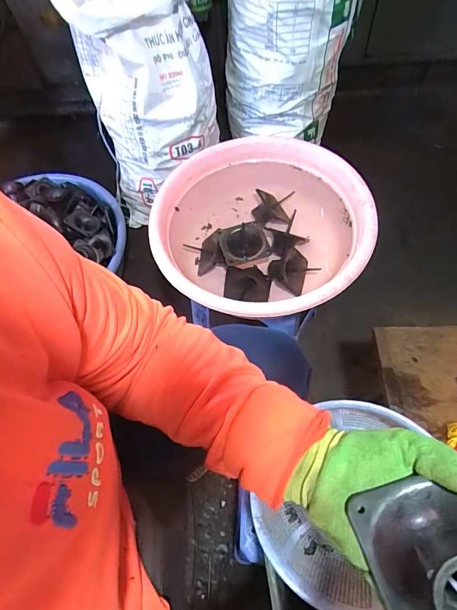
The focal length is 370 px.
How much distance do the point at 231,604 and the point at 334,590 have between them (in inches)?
21.27

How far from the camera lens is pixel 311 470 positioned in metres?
0.268

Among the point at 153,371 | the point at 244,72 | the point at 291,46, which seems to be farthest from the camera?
the point at 244,72

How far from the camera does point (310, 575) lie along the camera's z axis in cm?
50.6

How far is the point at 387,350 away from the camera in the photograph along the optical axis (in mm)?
715

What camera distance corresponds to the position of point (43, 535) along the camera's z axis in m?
0.183

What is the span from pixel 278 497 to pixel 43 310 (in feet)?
0.696

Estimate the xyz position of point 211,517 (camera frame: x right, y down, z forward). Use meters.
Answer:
(-0.045, 0.571, 0.975)

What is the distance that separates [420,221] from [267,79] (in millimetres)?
791

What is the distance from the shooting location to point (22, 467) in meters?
0.175

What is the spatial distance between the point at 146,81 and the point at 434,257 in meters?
1.173

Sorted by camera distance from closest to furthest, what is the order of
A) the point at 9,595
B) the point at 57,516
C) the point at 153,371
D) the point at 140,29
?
the point at 9,595, the point at 57,516, the point at 153,371, the point at 140,29

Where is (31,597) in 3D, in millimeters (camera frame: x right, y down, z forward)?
(-94, 139, 172)

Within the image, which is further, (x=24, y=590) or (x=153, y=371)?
(x=153, y=371)

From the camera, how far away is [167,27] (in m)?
1.052

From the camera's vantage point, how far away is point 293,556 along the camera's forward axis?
515 mm

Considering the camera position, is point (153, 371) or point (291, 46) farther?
point (291, 46)

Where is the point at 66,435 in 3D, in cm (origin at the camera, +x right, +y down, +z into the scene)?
(-8.8, 7.1, 19.9)

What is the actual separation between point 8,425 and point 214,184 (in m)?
0.771

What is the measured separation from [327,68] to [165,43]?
559mm

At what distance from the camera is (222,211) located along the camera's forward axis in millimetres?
845

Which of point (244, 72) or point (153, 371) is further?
point (244, 72)

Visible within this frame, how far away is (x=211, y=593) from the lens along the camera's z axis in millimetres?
902
